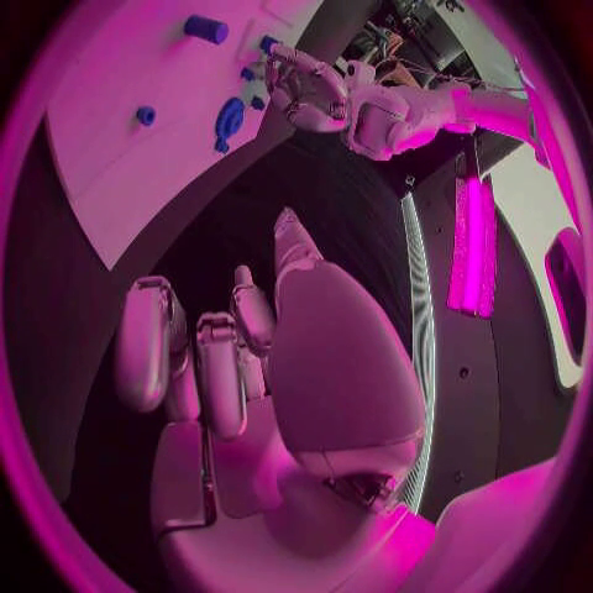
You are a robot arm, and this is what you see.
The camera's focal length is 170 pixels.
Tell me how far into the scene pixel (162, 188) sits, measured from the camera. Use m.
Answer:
0.168
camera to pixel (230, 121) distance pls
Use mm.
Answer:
193
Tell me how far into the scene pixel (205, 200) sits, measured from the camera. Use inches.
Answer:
12.9
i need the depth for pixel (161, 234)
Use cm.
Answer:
22.8
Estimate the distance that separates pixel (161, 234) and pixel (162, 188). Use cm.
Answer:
8.4
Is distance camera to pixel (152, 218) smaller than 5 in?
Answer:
no
